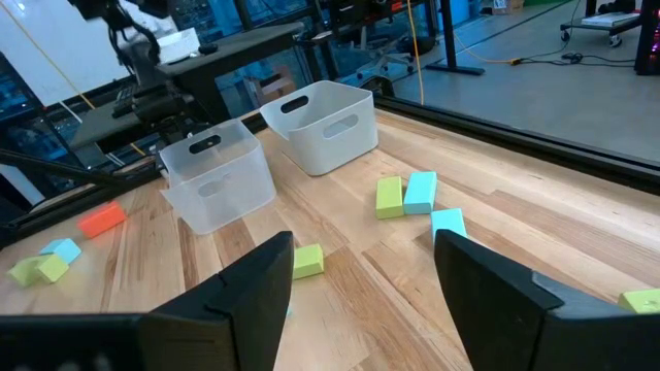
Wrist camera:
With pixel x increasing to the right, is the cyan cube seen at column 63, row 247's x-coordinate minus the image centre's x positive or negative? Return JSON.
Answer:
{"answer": "negative"}
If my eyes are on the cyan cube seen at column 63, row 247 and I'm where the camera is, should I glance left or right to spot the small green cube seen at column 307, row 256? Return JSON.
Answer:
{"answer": "right"}
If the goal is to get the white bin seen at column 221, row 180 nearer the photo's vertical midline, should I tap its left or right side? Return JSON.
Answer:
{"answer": "left"}
